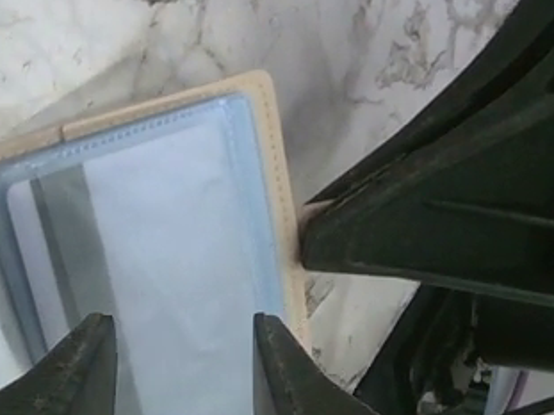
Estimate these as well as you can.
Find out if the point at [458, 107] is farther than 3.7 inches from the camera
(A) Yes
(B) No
(A)
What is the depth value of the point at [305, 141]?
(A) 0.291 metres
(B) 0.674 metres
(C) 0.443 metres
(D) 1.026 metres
(A)
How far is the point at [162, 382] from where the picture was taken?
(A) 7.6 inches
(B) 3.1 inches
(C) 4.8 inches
(A)
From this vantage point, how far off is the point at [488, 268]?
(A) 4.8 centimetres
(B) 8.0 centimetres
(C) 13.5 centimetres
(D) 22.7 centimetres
(D)
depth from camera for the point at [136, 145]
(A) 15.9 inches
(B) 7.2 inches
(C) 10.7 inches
(B)
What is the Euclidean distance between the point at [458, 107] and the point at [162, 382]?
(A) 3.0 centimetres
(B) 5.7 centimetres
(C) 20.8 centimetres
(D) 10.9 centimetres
(D)
